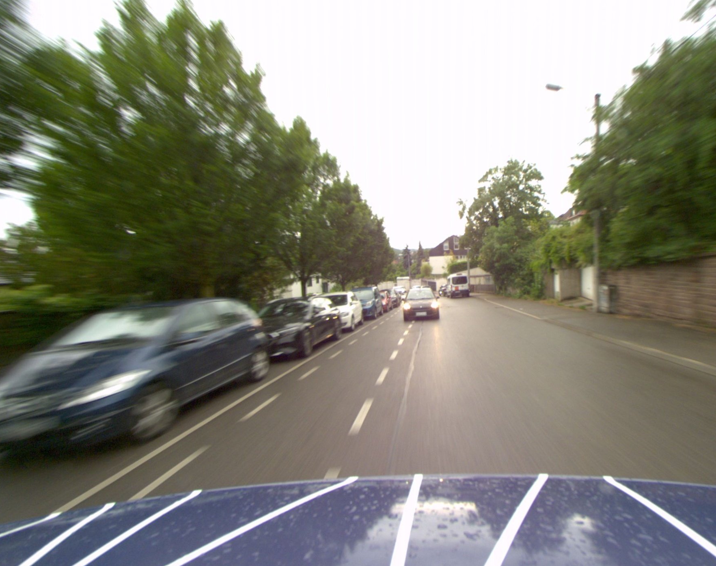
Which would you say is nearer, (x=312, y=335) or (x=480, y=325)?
(x=312, y=335)

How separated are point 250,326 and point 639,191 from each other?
9.24m

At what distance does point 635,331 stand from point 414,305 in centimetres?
926

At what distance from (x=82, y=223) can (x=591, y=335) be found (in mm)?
11488

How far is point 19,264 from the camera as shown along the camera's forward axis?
15268 millimetres

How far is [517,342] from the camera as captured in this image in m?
9.07

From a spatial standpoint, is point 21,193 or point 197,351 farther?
point 21,193

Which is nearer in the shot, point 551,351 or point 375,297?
point 551,351

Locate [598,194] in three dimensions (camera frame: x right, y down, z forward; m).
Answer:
(8.11, -2.98, 11.26)

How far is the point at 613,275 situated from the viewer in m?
12.7

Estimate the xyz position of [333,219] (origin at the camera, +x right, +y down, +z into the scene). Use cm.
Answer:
(-83, -260, 1557)

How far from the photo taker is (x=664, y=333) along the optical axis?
7959 millimetres

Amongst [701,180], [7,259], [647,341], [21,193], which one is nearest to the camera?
[21,193]

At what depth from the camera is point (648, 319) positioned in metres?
10.2

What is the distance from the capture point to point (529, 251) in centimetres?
2829

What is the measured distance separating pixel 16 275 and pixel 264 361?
11.2 metres

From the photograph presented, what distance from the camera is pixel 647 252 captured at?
31.4ft

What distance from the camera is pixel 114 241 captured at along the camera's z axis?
25.3ft

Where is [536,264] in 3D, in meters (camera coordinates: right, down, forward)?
(13.10, -1.39, 25.04)

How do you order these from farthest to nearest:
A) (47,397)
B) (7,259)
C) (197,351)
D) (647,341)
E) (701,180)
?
(7,259)
(701,180)
(647,341)
(197,351)
(47,397)

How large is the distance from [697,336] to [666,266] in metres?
3.00

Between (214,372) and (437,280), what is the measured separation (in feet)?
220

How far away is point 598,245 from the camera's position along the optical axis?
1316cm
